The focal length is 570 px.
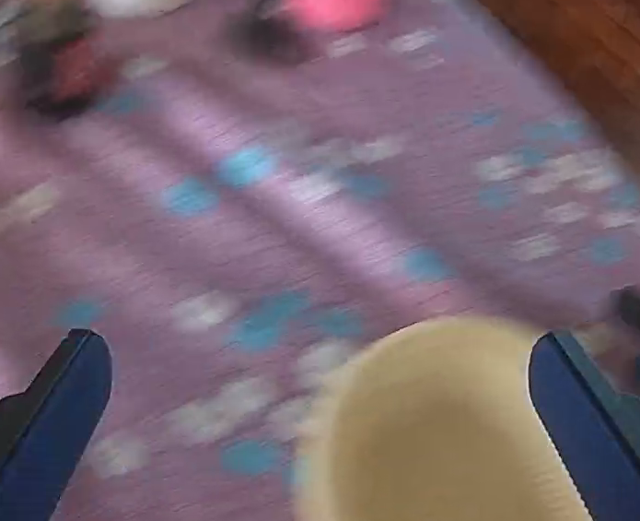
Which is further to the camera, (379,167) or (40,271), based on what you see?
(379,167)

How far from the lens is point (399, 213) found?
1.098 ft

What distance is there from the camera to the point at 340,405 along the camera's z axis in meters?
0.21

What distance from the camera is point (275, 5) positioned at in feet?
1.51

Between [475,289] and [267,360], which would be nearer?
[267,360]

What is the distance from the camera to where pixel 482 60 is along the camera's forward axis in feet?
1.53

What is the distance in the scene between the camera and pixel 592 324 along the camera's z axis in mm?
315

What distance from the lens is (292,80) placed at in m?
0.39

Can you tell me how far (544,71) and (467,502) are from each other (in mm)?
1016

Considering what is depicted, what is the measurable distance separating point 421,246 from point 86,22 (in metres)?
0.24

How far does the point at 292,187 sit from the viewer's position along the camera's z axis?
326 millimetres

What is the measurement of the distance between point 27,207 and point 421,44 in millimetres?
349

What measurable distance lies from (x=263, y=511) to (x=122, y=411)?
7.2 cm

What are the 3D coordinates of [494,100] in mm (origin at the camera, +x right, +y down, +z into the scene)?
(144, -128, 434)

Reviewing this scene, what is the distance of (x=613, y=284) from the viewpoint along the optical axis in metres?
0.34

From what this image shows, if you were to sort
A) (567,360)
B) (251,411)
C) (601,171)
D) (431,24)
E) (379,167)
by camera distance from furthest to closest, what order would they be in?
(431,24) > (601,171) > (379,167) > (251,411) > (567,360)

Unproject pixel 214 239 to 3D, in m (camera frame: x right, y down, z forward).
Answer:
(-0.055, -0.011, 0.294)

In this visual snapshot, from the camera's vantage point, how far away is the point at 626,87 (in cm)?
87.9

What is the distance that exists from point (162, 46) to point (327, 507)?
0.33 meters

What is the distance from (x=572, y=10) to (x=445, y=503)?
101.3 centimetres

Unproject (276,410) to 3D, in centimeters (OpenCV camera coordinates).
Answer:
(-1.9, 6.7, 24.6)

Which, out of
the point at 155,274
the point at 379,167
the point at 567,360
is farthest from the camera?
the point at 379,167

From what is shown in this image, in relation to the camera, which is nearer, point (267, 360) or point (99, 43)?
point (267, 360)
